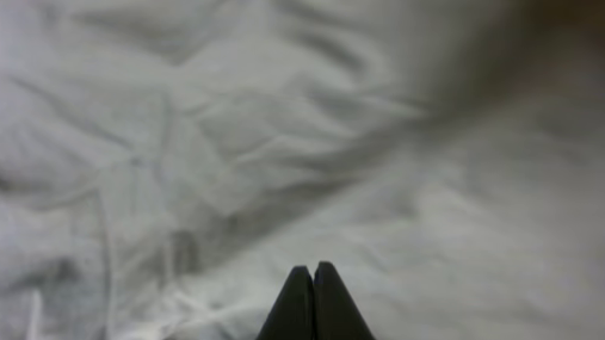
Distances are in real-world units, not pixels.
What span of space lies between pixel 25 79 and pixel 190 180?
0.447ft

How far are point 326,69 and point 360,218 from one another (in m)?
0.071

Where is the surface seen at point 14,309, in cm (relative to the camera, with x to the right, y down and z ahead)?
(-20.6, 10.0, 28.4)

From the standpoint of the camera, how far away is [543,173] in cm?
15.2

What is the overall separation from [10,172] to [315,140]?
0.220 meters

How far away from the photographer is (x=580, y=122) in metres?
0.145

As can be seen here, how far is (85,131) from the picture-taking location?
235mm

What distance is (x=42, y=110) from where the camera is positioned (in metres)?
0.246

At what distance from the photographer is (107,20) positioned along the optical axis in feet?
0.712

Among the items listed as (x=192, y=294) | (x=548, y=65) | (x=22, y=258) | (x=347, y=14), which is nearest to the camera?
(x=548, y=65)

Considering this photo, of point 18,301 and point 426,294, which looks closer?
point 426,294

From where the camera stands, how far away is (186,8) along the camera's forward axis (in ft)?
0.650

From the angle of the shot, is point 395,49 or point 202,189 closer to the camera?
point 395,49

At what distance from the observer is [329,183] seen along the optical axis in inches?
7.29

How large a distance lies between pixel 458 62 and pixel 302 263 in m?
0.119

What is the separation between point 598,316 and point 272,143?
0.513ft

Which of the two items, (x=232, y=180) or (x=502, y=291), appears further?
(x=232, y=180)

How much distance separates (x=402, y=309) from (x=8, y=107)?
0.273m

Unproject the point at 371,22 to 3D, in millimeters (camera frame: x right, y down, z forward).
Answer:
(31, -65, 167)

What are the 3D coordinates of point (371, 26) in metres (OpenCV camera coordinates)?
(0.031, -0.063, 0.167)

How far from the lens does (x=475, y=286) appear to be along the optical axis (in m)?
0.169

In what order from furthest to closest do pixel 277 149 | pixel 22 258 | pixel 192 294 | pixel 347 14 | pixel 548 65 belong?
pixel 22 258
pixel 192 294
pixel 277 149
pixel 347 14
pixel 548 65

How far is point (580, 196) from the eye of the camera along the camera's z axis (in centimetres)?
14.9
